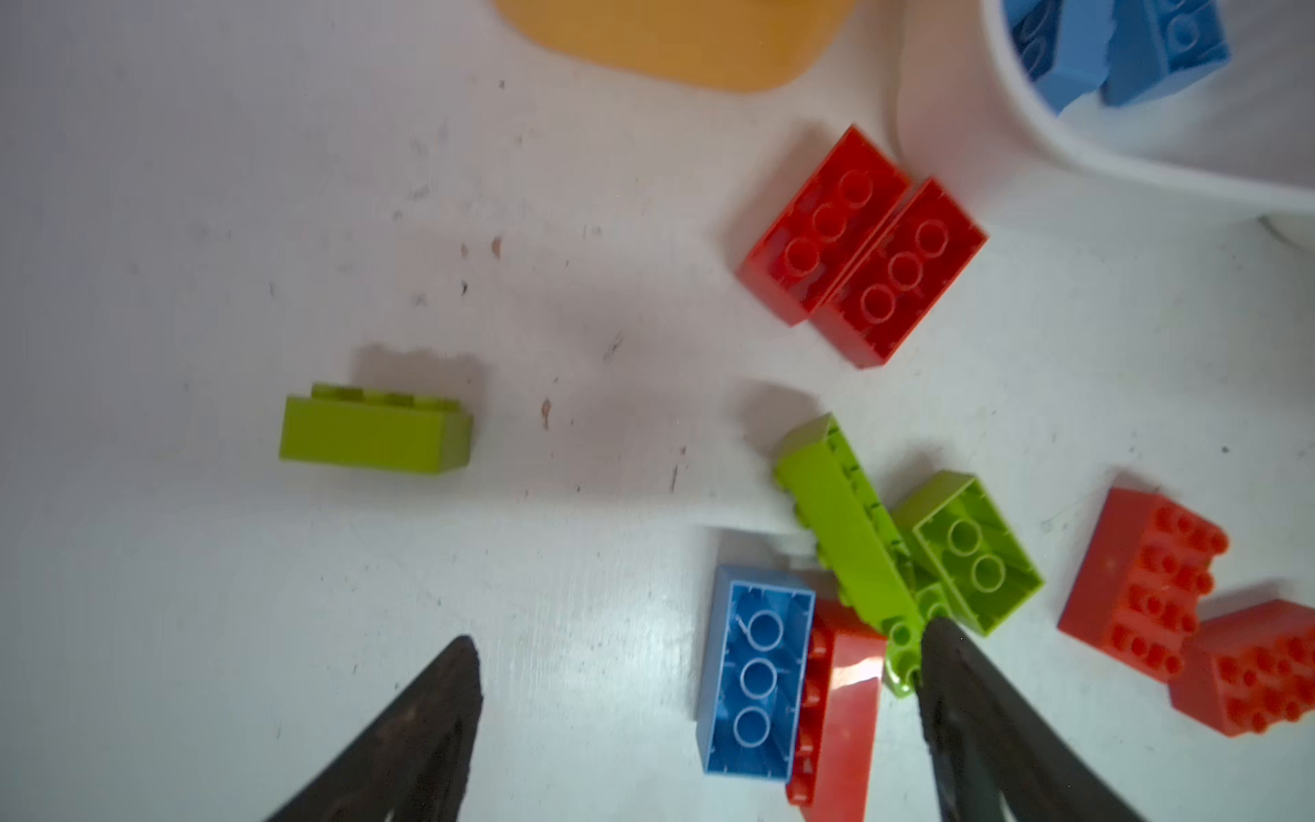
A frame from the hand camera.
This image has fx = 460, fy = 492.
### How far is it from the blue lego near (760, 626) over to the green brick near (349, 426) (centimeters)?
15.6 cm.

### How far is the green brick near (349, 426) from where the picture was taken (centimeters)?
14.6 cm.

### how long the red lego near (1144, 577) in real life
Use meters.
0.062 m.

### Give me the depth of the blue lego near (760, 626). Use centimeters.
17.3 cm.

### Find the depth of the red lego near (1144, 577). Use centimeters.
18.4 cm.

